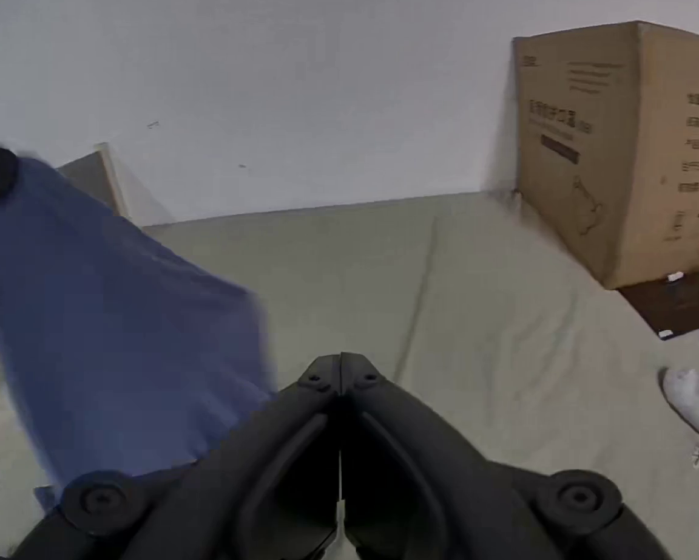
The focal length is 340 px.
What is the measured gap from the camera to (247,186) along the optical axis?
1.136 metres

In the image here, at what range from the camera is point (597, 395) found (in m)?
0.396

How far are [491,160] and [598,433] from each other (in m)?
0.912

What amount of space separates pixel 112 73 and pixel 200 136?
1.516 feet

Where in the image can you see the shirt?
(113, 319)

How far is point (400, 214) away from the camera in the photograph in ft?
3.268

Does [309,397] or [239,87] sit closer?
[309,397]

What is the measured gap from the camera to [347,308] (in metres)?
0.656

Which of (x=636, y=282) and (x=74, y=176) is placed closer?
(x=636, y=282)

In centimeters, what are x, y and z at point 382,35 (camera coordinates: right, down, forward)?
(10.6, -71.1, 83.5)

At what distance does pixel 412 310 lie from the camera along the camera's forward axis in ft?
2.052

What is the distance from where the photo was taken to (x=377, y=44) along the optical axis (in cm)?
85.2

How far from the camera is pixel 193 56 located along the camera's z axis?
2.907ft

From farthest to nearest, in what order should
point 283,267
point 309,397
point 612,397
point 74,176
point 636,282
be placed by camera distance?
point 74,176
point 283,267
point 636,282
point 612,397
point 309,397

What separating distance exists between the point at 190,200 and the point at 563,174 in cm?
122.6

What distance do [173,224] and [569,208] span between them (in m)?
1.309

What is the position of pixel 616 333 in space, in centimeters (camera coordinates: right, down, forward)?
(45.0, 11.1, 47.3)

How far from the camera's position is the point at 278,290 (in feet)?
2.442
